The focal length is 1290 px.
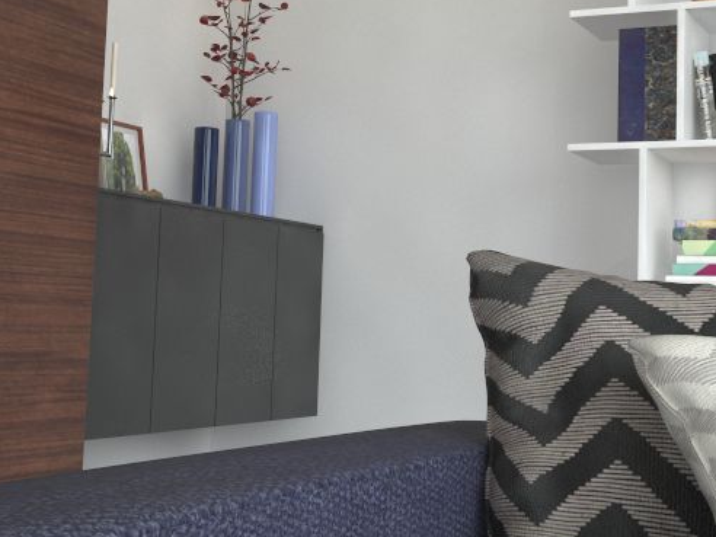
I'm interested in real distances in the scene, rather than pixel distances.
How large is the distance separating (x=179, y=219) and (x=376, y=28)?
1040 millimetres

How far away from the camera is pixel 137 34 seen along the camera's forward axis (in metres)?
3.79

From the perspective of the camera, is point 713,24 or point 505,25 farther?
point 505,25

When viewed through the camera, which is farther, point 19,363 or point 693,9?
point 693,9

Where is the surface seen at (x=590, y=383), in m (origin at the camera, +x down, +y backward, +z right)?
(0.11, -1.19, 0.22)

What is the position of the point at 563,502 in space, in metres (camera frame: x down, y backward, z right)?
(0.21, -1.15, 0.18)

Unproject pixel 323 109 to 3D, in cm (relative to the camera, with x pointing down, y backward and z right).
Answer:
(-50, -405, -11)

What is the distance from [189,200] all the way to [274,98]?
16.8 inches

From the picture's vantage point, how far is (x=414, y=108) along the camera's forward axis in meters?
3.90

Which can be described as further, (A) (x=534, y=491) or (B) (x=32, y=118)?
(B) (x=32, y=118)

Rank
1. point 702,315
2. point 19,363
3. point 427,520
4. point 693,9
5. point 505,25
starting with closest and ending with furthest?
point 427,520, point 702,315, point 19,363, point 693,9, point 505,25

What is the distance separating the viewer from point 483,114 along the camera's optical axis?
12.4 ft

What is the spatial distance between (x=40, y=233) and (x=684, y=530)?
1.95m

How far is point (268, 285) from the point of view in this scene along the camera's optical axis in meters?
3.70

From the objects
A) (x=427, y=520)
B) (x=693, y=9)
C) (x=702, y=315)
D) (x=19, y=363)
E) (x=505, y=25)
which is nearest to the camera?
(x=427, y=520)

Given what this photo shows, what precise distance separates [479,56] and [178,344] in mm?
1263

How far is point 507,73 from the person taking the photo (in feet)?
12.4

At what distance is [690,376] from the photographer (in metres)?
1.09

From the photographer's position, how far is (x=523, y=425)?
3.93ft

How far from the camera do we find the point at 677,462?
1154 mm

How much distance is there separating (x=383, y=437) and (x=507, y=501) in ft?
0.41

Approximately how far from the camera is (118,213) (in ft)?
10.1

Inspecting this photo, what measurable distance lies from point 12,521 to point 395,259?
320 cm
